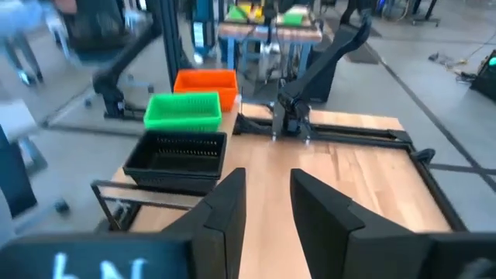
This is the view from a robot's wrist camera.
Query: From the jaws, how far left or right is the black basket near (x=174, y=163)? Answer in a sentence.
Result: The TCP must translate sideways to align with the black basket near (x=174, y=163), by 15.2 cm to the left.
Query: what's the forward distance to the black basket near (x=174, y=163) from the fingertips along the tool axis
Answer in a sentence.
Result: Looking down the gripper's axis, the fingertips are behind the black basket near (x=174, y=163) by 33.9 cm.
